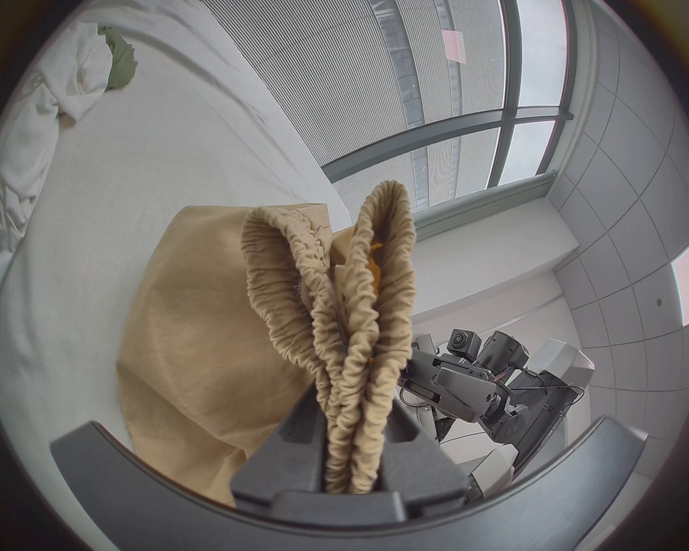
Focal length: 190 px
Q1. Tell me by how much point <441, 233> is farther from the camera than point <338, 141>. [meters] A rough figure will do. Number only.
A1. 0.8

Q2. Say which is nearer to the lens: point <474, 279> or point <326, 117>.
A2. point <326, 117>

Q3. From this vantage point, how far off is point <450, 230> in meters? A rough figure will do. Number only.
A3. 1.9

